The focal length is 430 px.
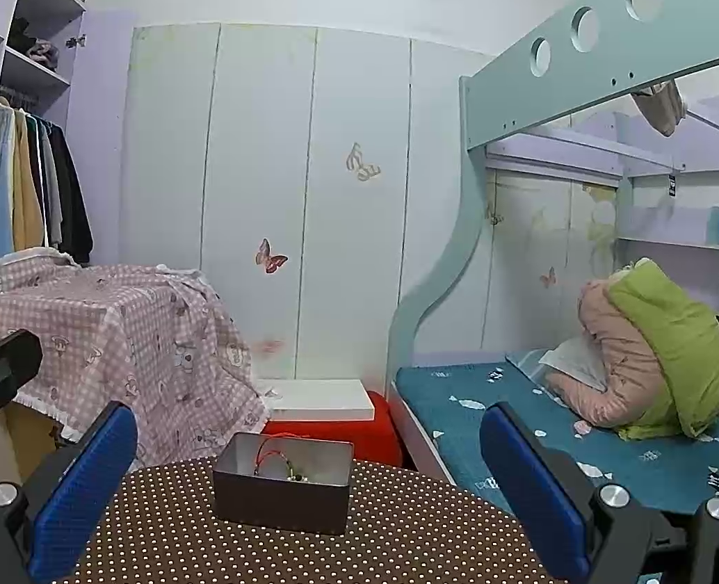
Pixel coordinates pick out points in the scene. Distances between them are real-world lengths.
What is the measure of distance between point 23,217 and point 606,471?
5.964 feet

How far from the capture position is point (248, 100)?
151.7 cm

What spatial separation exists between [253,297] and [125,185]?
2.260 feet

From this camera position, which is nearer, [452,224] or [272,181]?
[272,181]

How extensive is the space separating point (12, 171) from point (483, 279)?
1.782m

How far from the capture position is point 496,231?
5.740ft

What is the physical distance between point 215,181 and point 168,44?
63.4 cm

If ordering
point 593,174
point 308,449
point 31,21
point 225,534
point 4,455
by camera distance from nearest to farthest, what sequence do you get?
point 225,534 < point 308,449 < point 4,455 < point 31,21 < point 593,174

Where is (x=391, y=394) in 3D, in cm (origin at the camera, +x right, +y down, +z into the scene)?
(13.1, 40.8, 168.5)

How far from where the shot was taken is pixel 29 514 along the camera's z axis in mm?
58

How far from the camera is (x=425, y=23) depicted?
158.1 cm

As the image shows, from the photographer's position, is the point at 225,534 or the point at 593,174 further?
the point at 593,174

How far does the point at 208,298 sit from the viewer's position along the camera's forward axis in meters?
1.354

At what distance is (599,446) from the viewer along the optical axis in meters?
1.093

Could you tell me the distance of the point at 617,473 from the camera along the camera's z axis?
93.9cm

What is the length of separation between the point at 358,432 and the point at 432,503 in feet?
3.245

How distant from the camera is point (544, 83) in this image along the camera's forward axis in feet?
3.392

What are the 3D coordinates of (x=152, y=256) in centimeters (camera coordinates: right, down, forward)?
(-80.6, -14.0, 154.3)

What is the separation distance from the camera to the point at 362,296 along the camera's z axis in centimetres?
171.2

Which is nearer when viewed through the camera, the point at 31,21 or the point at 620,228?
the point at 31,21

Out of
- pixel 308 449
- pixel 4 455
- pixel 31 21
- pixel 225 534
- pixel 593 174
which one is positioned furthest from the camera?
pixel 593 174

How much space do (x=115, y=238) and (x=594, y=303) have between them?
1.792 m

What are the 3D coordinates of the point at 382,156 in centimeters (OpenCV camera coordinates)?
(9.9, -53.0, 163.6)
